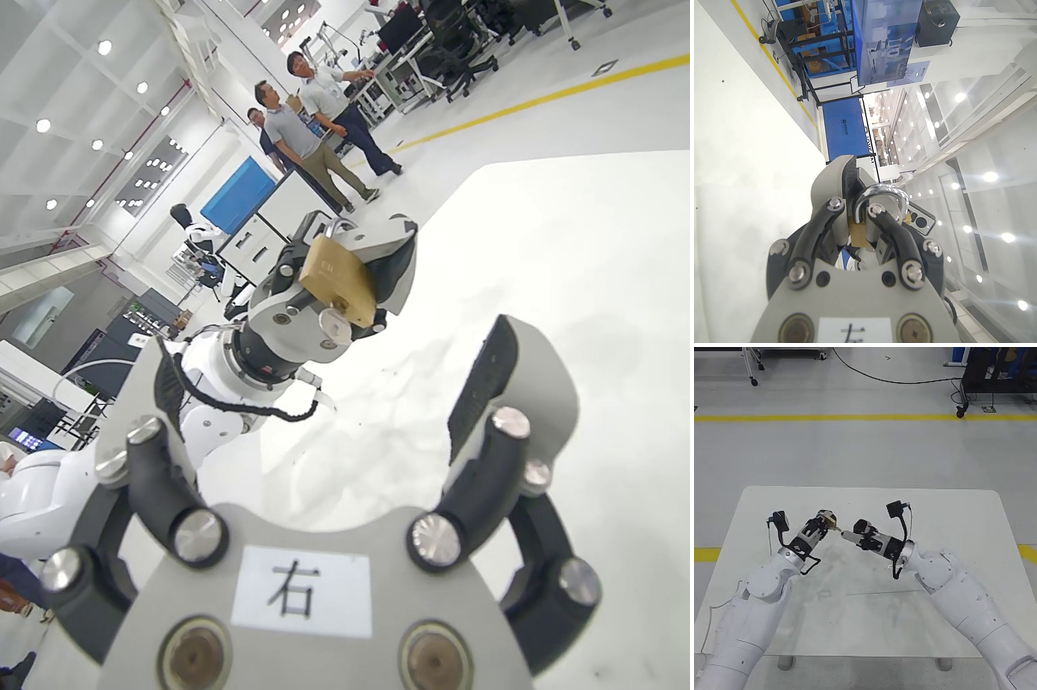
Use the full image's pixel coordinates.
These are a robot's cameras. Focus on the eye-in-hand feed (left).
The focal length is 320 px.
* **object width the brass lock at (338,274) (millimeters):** 32
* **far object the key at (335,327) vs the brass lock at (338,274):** key
